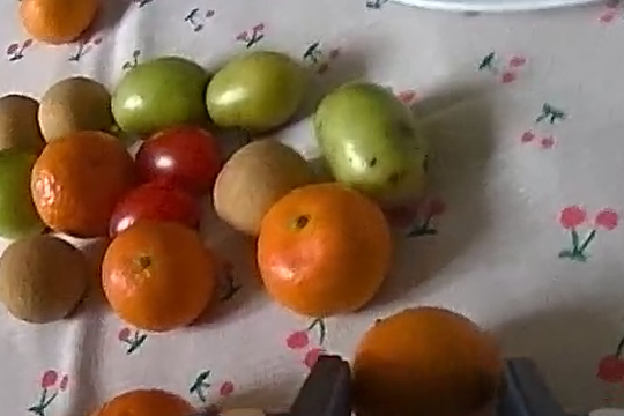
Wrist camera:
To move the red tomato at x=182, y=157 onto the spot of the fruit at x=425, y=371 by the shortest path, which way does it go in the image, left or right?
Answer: right
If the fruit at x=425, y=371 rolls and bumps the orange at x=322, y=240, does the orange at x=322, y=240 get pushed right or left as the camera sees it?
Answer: left
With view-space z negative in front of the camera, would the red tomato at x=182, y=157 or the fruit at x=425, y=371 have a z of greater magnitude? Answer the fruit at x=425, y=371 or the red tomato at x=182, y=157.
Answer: the red tomato
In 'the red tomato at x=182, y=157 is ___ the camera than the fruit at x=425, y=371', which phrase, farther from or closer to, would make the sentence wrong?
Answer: closer to
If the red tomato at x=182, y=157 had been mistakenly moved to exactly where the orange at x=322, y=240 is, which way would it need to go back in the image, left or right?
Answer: left
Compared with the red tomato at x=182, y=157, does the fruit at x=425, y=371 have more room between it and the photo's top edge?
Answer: yes
